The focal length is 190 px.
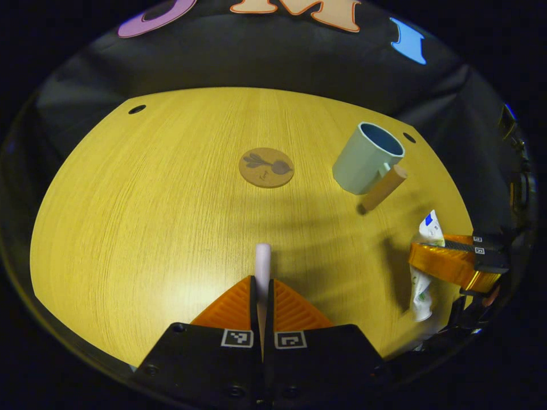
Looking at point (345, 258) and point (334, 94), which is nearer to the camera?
point (345, 258)

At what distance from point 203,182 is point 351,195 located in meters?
0.19

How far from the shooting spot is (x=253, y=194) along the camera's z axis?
204mm

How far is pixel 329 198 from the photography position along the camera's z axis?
221 mm

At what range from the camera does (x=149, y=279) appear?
0.431 ft

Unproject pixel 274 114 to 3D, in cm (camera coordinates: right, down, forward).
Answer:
(0.4, -19.6, 31.0)

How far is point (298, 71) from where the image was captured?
344mm

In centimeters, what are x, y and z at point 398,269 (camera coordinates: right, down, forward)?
(16.6, 9.4, 18.4)

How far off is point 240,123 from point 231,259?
24.4 centimetres

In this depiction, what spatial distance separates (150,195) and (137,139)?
0.501 ft

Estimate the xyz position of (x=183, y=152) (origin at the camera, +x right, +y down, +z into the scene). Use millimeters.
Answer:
(-125, -83, 222)

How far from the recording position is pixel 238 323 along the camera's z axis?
7.8cm

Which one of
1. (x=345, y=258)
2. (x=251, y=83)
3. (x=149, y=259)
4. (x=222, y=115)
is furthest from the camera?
(x=251, y=83)

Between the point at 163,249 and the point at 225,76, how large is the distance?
0.47 metres

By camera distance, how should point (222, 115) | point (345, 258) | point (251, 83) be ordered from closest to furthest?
point (345, 258), point (222, 115), point (251, 83)

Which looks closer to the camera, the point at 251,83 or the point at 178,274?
the point at 178,274

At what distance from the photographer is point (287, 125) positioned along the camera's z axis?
29.5 cm

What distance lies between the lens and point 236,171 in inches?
8.59

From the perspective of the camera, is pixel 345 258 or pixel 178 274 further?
pixel 345 258

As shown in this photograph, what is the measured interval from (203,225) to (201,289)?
72 millimetres

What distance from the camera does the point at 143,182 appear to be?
0.612 feet

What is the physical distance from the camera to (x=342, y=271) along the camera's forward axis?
6.79 inches

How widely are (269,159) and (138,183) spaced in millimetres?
178
